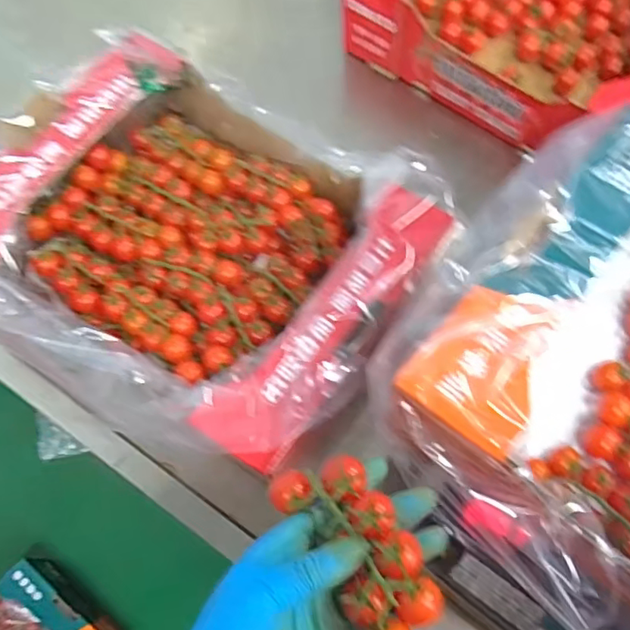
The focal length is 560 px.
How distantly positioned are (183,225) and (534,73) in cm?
45.9

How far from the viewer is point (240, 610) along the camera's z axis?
26.5 cm

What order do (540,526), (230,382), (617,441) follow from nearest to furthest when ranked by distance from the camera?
(540,526), (617,441), (230,382)

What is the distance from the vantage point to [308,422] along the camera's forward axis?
1.459 ft

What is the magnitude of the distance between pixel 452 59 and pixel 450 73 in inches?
0.54

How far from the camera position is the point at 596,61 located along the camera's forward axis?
0.707 meters

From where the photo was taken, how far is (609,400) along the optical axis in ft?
1.275

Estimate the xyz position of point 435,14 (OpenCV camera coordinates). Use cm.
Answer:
(15.5, -35.6, 74.7)

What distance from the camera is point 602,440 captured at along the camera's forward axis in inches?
15.02

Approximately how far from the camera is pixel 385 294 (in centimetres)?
49.2

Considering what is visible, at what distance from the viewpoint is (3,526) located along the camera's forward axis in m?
1.373

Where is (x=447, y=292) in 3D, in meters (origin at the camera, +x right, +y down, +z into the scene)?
(0.090, -0.011, 0.366)

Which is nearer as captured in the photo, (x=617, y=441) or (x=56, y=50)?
(x=617, y=441)

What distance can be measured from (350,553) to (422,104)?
0.609 meters

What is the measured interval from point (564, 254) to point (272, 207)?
1.077ft

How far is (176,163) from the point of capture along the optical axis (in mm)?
628

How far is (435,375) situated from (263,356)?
0.178m

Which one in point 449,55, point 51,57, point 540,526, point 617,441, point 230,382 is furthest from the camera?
point 51,57

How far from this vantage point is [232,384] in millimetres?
456

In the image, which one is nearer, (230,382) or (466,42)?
(230,382)

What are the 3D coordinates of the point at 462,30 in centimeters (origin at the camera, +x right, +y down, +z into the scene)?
(18.3, -32.9, 72.3)

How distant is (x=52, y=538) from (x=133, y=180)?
1208 millimetres

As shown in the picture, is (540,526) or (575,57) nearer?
(540,526)
